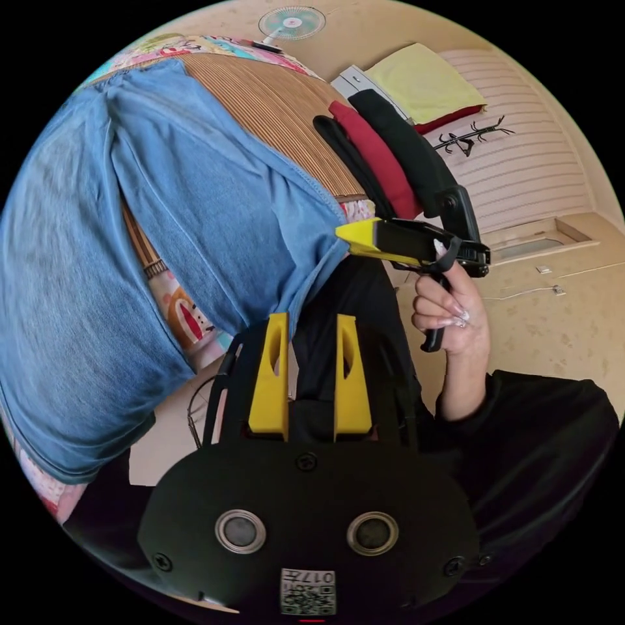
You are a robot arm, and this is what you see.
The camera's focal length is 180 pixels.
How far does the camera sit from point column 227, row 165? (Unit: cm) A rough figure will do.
Roughly 19 cm from the viewpoint.
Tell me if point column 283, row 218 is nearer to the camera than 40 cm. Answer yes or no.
yes
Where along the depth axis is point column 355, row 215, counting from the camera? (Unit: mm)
About 389 mm.
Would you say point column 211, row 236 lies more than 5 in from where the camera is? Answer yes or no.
yes
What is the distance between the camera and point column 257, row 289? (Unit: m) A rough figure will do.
It's about 0.24 m away.
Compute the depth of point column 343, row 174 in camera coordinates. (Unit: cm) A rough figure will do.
40 cm or so.
